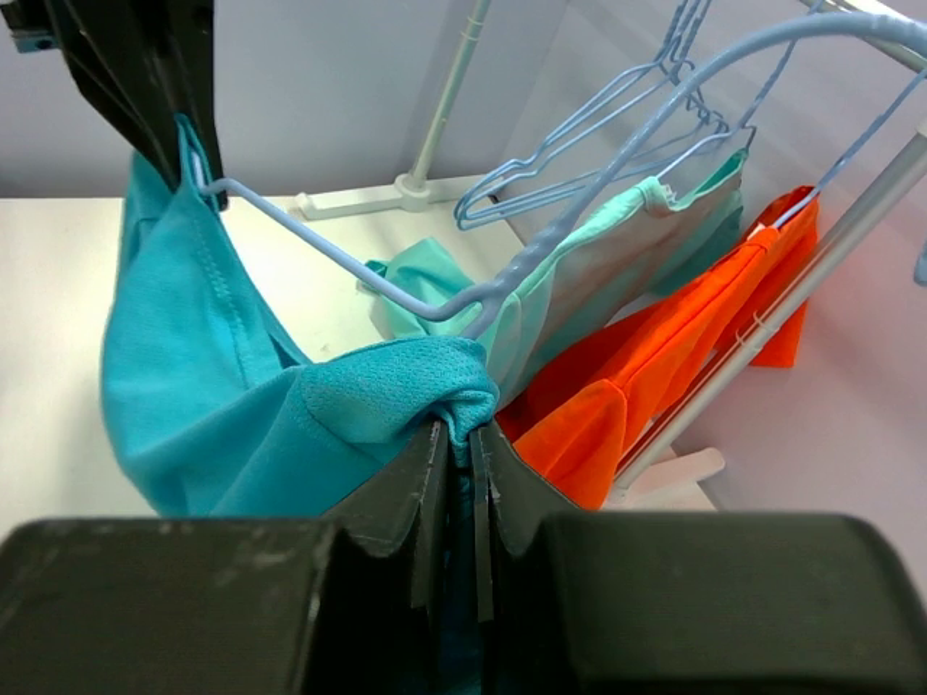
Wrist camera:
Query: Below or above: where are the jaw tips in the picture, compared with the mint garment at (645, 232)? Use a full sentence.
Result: The jaw tips appear below the mint garment at (645, 232) in the picture.
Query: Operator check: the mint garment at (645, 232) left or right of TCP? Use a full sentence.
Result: To reach the mint garment at (645, 232), the hand has to go right.
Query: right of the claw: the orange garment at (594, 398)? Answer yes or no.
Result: yes
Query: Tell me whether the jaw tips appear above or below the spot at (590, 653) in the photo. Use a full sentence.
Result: In the photo, the jaw tips are above the spot at (590, 653).
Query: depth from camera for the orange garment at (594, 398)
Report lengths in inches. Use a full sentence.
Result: The distance from the camera to the orange garment at (594, 398) is 13.0 inches.
